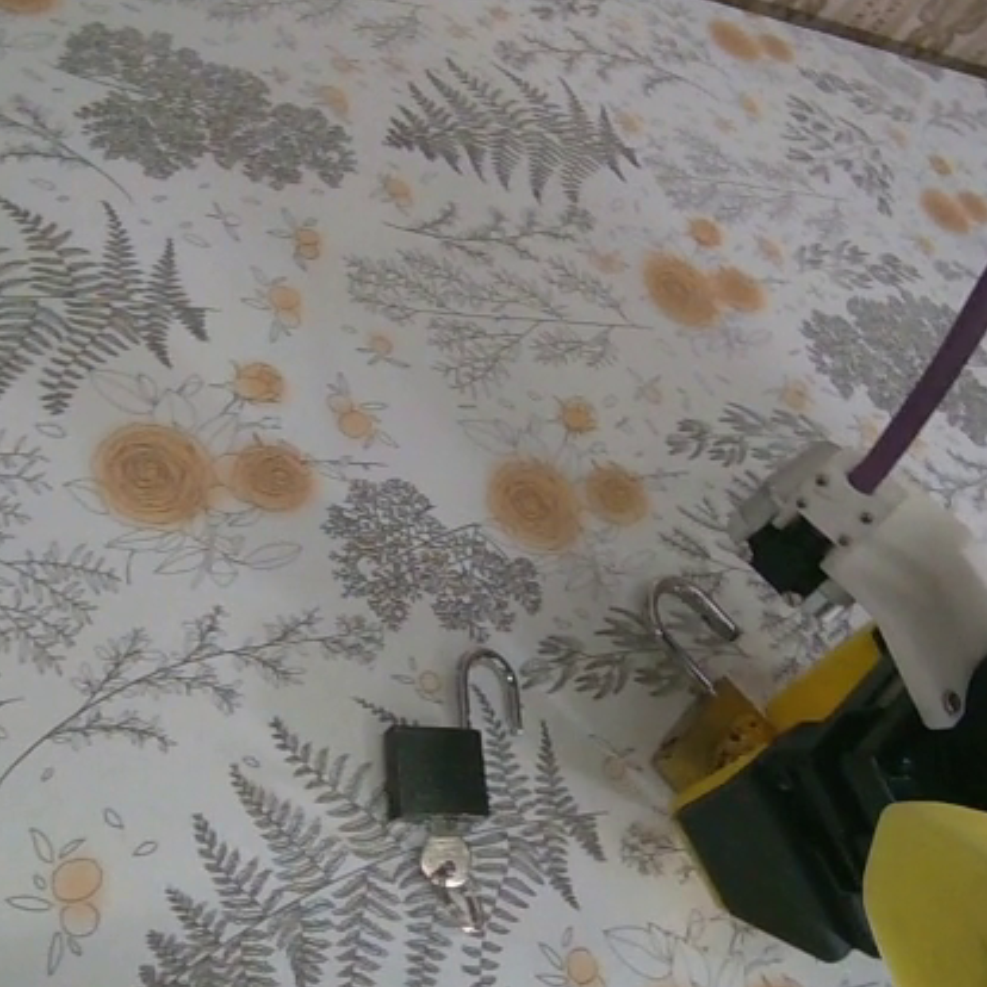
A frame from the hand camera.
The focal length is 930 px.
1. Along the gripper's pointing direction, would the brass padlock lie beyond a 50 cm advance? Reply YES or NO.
NO.
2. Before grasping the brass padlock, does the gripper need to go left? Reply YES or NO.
NO.
